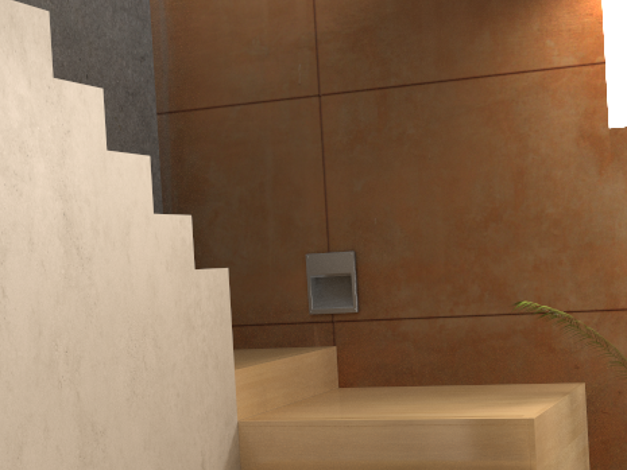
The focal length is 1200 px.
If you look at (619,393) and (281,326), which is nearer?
(619,393)

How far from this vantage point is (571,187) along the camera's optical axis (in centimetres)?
474

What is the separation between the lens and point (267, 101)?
5234mm

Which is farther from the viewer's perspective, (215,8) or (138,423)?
(215,8)

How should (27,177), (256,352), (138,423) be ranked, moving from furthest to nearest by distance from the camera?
(256,352), (138,423), (27,177)

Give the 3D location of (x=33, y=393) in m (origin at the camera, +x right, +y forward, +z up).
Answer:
(-0.72, 3.09, -0.41)

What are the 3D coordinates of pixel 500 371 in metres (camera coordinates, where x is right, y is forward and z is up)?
(0.76, 4.84, -0.56)

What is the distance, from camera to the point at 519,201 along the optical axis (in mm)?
4818

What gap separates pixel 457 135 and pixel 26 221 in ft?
7.45

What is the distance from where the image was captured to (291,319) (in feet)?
17.0

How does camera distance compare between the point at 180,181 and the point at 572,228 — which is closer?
the point at 572,228

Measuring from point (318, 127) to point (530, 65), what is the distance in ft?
3.08

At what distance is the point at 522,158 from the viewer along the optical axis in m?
4.81

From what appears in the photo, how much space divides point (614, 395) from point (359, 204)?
131 centimetres

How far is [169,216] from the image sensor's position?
3827 mm

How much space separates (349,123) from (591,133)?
3.34 feet

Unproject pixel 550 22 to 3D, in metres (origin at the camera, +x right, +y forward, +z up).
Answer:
(0.94, 4.77, 0.84)

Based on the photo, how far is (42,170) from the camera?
10.5 feet

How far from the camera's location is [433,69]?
4.96 metres

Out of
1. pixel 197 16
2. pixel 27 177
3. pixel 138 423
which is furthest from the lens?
pixel 197 16

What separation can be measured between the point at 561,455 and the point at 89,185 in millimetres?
1929

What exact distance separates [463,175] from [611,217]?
2.05ft

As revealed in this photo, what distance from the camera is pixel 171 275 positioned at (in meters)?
3.82
